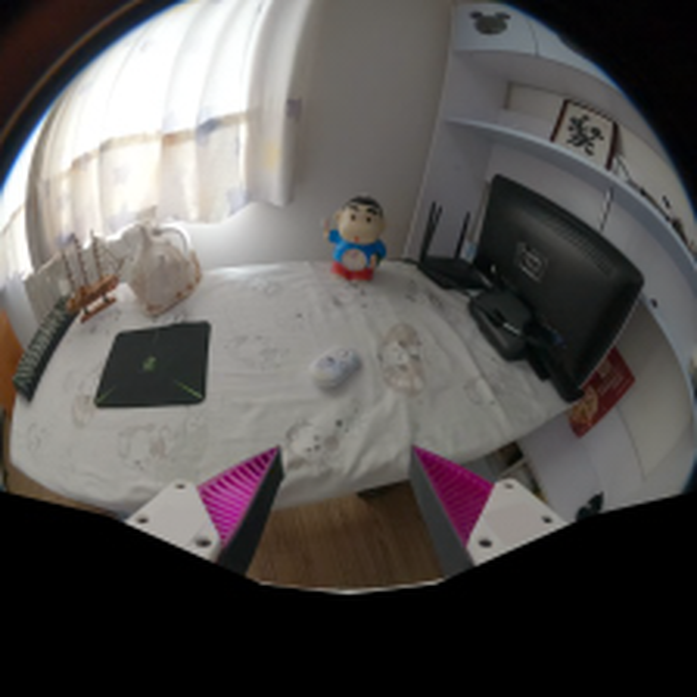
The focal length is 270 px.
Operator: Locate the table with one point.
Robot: (281,437)
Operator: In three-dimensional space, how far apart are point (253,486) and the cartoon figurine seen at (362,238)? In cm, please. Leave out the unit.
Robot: 60
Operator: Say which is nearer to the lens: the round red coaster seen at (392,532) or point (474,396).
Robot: round red coaster not found
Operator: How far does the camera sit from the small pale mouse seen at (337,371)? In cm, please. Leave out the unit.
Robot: 47
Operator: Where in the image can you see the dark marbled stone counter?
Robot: not in the image
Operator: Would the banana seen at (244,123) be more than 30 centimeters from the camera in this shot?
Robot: not in the image
